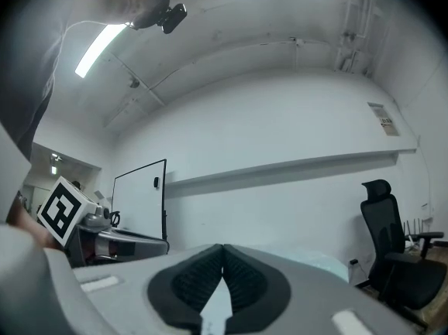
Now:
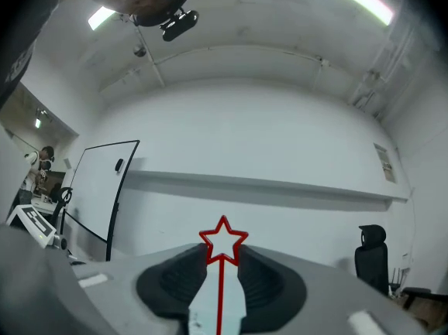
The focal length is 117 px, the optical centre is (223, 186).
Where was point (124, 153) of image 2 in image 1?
[157, 172]
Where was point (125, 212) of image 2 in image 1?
[169, 218]
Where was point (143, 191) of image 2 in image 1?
[179, 198]
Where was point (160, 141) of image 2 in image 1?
[182, 155]
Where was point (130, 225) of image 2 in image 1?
[175, 227]
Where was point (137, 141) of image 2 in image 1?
[164, 160]
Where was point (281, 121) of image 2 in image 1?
[276, 110]
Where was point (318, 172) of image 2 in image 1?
[317, 146]
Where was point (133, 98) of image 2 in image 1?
[141, 123]
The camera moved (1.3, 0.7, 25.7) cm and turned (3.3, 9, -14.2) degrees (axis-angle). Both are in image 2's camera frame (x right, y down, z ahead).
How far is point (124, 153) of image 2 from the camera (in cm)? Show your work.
Match in image 1: (157, 172)
Lens distortion: too large to triangulate
Estimated depth ≈ 86.9 cm
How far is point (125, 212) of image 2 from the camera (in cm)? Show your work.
Match in image 1: (169, 218)
Lens distortion: too large to triangulate
Estimated depth ≈ 100.7 cm
